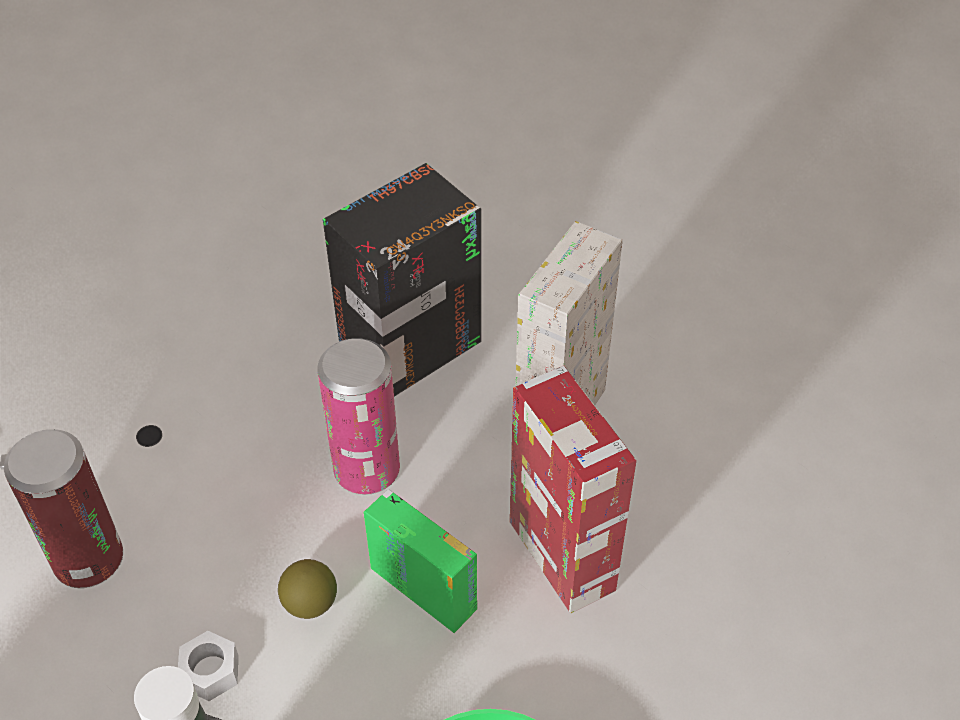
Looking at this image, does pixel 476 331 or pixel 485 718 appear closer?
pixel 485 718

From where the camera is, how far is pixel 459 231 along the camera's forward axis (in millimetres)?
985

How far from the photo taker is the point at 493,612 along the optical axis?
3.081 feet

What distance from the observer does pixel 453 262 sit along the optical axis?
1.005m

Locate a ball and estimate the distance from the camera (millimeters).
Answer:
(307,588), 907 millimeters

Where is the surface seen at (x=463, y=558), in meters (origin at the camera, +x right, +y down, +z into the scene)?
(-0.011, 0.136, 0.877)

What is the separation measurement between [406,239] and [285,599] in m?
0.279

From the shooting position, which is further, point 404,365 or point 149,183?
point 149,183

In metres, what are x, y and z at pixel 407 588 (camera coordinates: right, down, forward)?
(-0.053, 0.167, 0.935)

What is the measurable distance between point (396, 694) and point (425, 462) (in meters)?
0.200

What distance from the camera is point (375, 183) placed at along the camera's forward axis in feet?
4.059

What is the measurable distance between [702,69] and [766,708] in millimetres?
717

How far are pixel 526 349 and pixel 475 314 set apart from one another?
0.463ft

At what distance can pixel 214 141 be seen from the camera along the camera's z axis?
50.29 inches

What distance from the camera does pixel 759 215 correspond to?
1207mm

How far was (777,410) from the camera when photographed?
3.472ft

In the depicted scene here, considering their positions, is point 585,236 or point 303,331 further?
point 303,331

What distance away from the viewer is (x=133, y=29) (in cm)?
139.7
